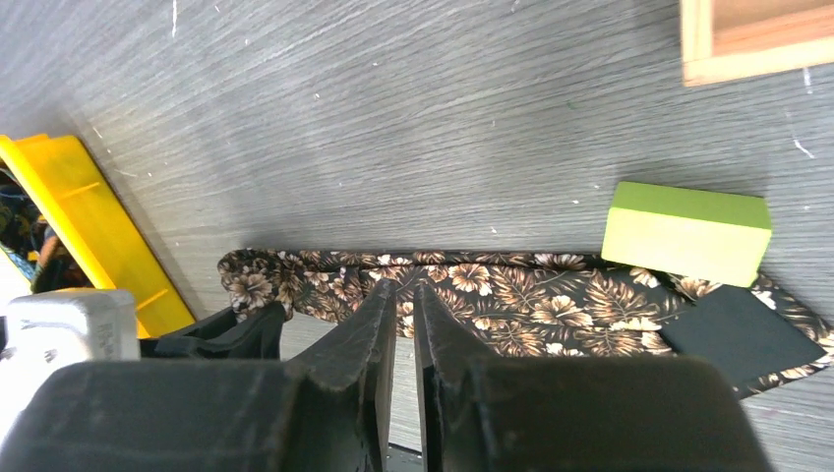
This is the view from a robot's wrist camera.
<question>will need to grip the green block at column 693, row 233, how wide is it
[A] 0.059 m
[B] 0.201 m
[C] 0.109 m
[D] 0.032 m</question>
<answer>D</answer>
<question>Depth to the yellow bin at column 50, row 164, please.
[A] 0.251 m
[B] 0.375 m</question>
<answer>B</answer>
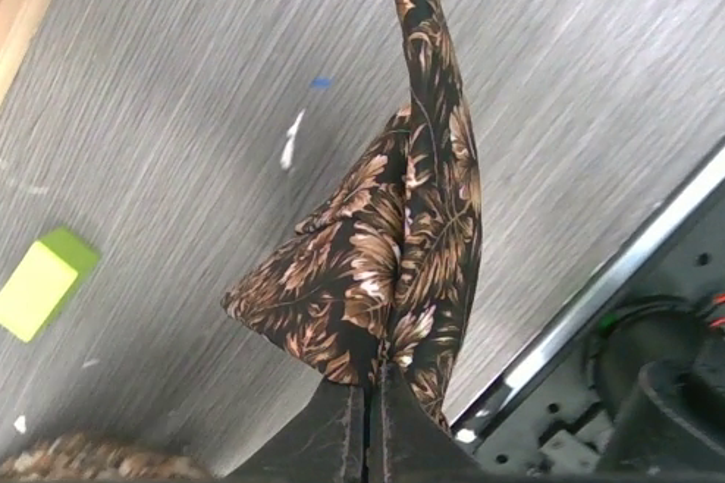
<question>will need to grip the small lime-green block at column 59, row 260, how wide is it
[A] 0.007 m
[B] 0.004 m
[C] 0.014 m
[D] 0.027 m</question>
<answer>D</answer>
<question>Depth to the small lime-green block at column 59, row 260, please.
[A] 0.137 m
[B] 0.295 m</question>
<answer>B</answer>
